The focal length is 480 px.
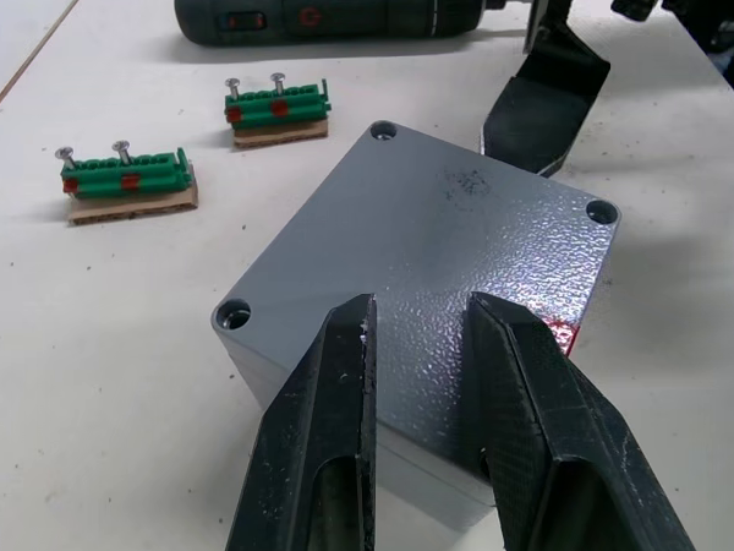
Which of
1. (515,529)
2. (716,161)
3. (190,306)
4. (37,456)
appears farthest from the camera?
(716,161)

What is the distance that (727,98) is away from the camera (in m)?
0.248

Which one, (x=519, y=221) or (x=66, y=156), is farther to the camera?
(x=66, y=156)

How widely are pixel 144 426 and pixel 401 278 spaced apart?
0.095 metres

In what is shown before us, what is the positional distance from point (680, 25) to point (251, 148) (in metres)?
0.284

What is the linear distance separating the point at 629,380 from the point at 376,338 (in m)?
0.104

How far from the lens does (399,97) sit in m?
0.243

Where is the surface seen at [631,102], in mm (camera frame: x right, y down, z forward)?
(138, -90, 244)

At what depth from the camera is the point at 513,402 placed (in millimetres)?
71

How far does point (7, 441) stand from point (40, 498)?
2.3 centimetres

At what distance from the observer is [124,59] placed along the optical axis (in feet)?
0.879

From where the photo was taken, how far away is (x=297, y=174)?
21.2 centimetres

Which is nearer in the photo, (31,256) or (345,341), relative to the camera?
(345,341)

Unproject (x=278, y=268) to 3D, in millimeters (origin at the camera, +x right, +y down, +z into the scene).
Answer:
(-21, -2, 112)

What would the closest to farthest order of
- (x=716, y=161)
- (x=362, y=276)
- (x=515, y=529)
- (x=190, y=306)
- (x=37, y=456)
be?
(x=515, y=529), (x=362, y=276), (x=37, y=456), (x=190, y=306), (x=716, y=161)

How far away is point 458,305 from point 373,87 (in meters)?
0.175

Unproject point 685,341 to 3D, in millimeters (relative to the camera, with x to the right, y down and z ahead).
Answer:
(109, 22, 161)

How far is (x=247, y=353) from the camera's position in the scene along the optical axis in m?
0.104

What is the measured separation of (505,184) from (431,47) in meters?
0.178

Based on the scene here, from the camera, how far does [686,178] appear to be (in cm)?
21.0

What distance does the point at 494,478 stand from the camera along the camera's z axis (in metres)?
0.078

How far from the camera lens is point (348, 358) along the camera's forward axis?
0.075 m

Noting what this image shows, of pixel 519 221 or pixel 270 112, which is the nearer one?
pixel 519 221
